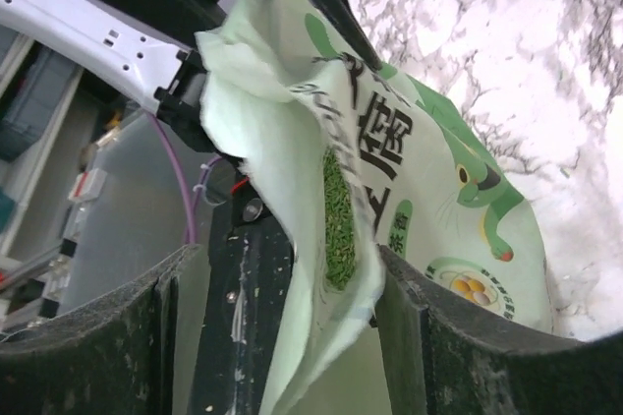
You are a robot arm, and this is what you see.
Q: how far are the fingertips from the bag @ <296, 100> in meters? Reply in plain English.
Something like 0.053 meters.

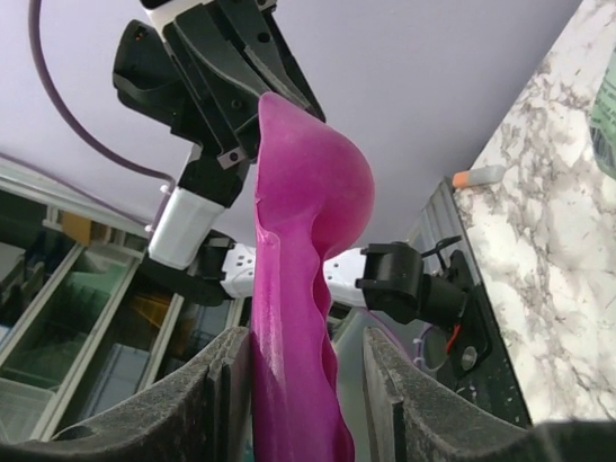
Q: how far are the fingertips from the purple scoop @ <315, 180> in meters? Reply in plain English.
Something like 0.065 meters.

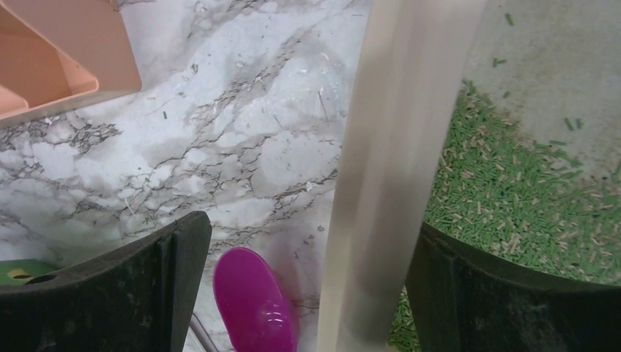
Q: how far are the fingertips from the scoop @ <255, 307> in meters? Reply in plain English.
Something like 0.167 meters.

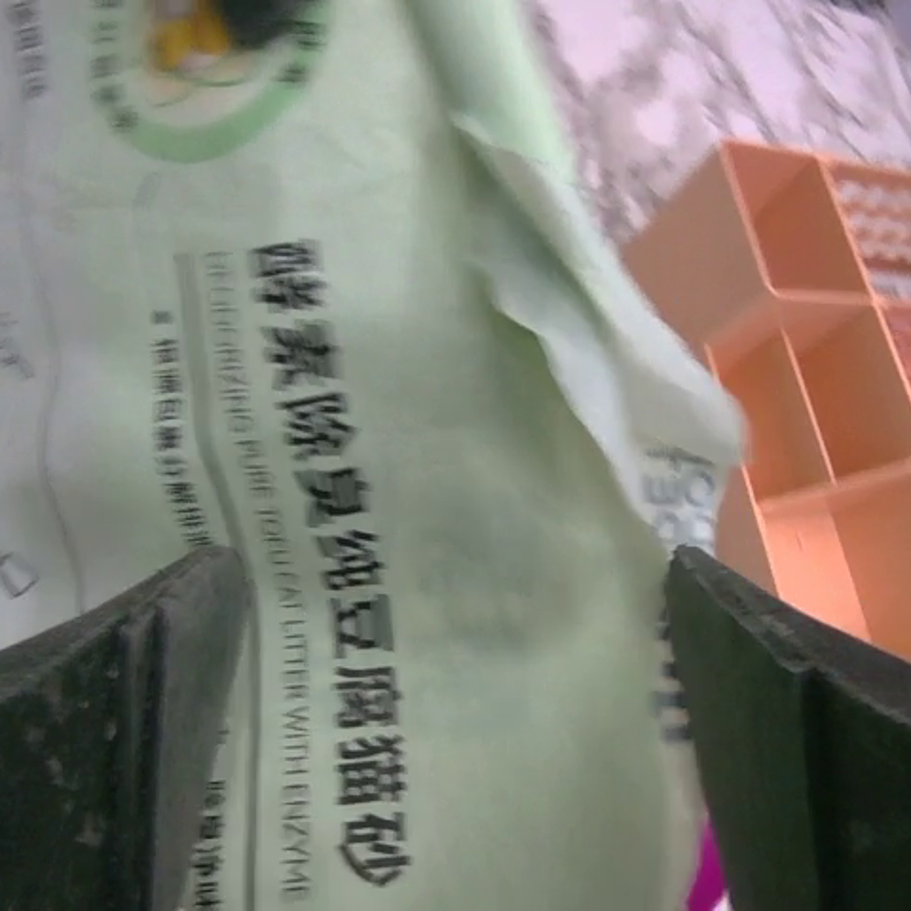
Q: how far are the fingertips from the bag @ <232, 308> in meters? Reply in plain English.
Something like 0.058 meters.

